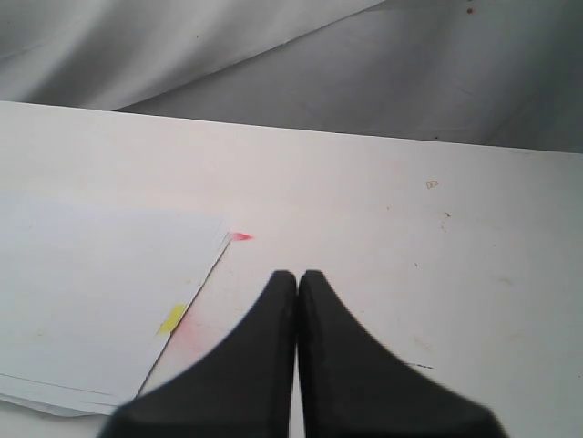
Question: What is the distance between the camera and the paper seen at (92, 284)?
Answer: It's roughly 39.3 cm from the lens.

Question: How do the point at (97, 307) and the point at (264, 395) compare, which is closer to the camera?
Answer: Closer: the point at (264, 395)

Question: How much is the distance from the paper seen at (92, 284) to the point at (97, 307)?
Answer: Just about 3.1 cm.

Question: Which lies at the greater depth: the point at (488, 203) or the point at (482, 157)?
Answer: The point at (482, 157) is more distant.

